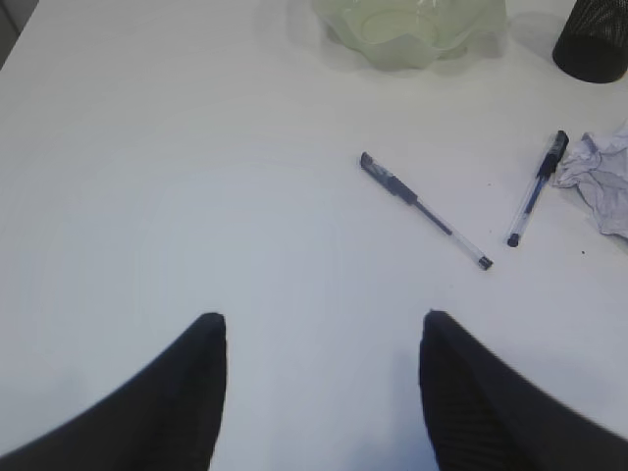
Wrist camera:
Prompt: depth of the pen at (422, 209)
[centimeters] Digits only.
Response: 41.8

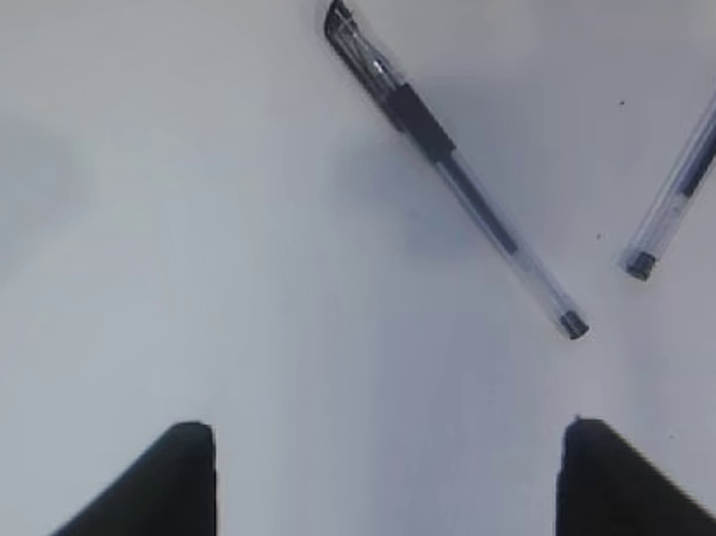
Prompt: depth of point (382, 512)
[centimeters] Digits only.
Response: 30.9

